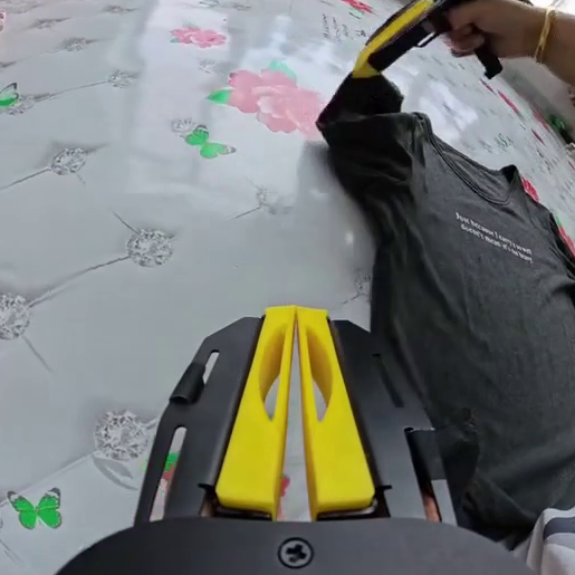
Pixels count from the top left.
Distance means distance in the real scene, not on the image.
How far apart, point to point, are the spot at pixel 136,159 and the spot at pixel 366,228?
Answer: approx. 27 centimetres
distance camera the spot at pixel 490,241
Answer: approx. 45 centimetres
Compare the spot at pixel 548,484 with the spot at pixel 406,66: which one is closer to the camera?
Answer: the spot at pixel 548,484
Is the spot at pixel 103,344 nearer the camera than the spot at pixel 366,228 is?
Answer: yes
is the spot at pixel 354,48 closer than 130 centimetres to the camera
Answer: yes
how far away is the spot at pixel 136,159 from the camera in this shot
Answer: approx. 29 centimetres
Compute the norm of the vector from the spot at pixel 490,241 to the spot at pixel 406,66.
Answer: approx. 57 centimetres
